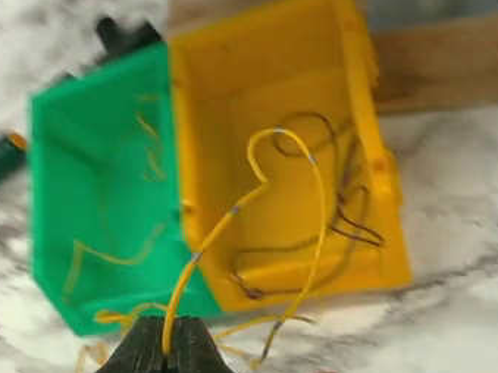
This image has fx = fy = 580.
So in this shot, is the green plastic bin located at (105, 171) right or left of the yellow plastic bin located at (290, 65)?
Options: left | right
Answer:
left
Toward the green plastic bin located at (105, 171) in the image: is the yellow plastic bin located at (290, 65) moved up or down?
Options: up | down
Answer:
down
